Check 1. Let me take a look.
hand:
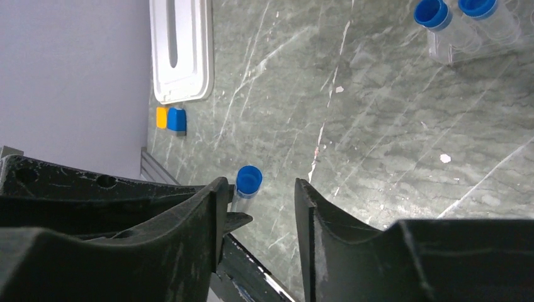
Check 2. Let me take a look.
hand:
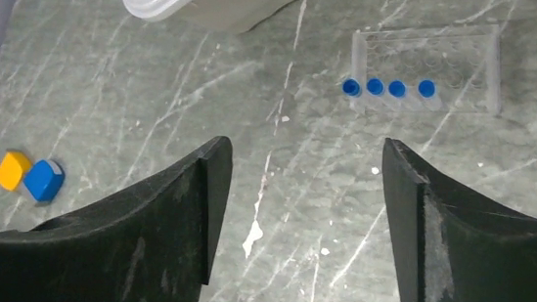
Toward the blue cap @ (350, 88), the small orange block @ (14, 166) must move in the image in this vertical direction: up.
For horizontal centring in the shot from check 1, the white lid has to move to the right.
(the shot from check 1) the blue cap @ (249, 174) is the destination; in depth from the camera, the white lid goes closer
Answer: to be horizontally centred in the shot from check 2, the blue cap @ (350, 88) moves left.
